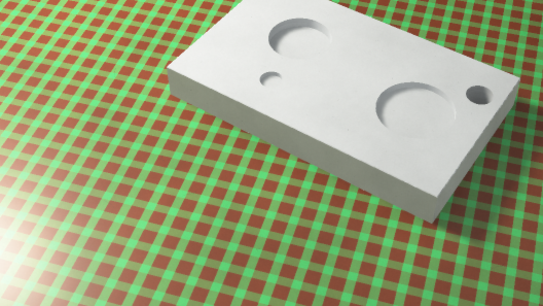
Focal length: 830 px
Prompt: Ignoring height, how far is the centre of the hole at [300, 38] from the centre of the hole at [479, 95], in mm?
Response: 138 millimeters

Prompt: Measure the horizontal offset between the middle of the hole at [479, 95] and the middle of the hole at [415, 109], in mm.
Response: 48 millimeters

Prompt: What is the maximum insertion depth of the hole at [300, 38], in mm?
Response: 8 millimeters

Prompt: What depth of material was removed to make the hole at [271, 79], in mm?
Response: 4 millimeters

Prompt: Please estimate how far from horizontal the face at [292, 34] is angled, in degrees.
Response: 0 deg

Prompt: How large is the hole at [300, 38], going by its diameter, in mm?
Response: 47 millimeters

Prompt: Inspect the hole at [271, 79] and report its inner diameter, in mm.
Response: 17 millimeters

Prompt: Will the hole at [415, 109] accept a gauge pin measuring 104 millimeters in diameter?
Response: nope

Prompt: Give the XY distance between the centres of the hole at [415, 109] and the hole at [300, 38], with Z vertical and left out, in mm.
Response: 108 millimeters

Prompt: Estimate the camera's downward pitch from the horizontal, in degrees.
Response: 48 deg

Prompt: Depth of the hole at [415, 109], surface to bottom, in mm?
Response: 5 millimeters

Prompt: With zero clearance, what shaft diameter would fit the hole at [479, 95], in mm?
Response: 19 millimeters

